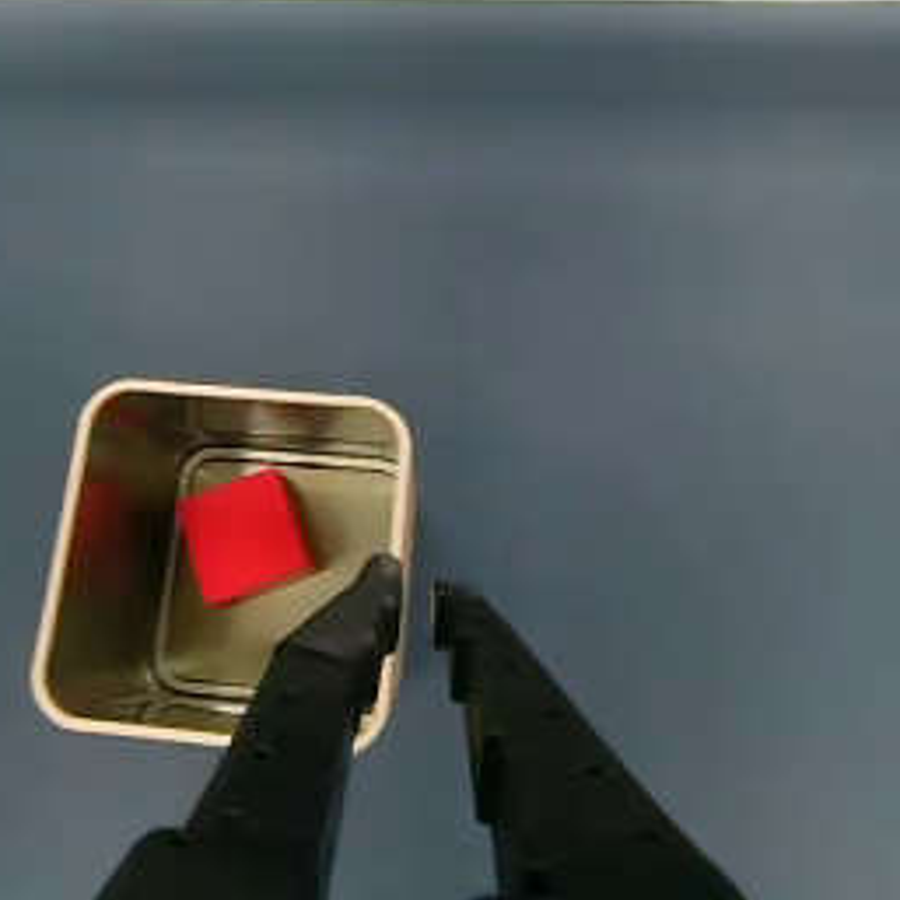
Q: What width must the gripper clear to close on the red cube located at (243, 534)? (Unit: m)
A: Approximately 0.035m.
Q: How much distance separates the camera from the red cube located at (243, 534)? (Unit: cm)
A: Approximately 25.5cm.
